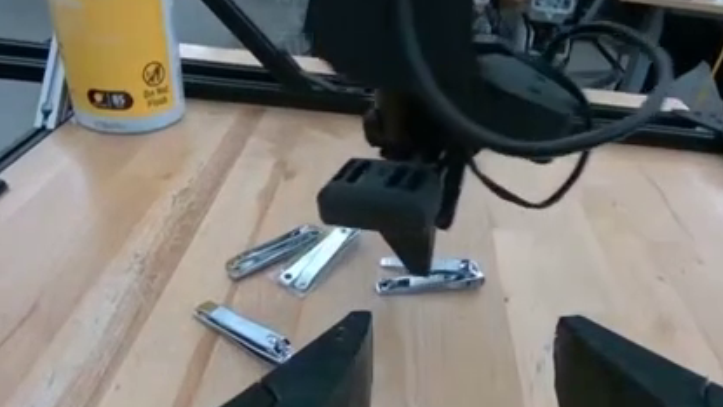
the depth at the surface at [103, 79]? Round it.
54 centimeters

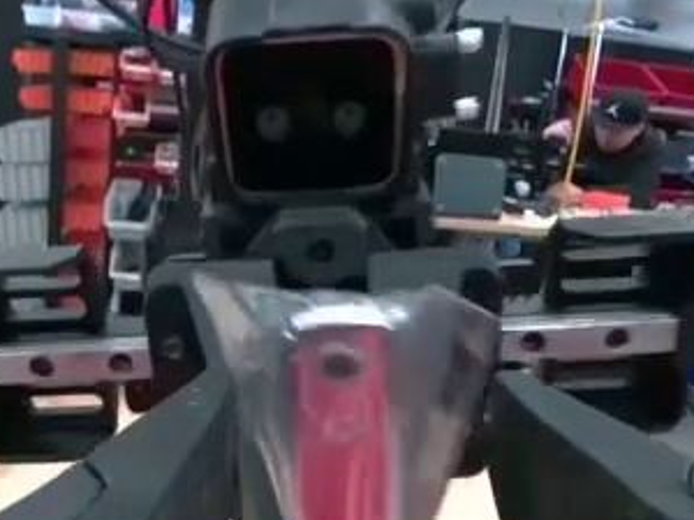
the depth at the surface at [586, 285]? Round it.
19 centimeters

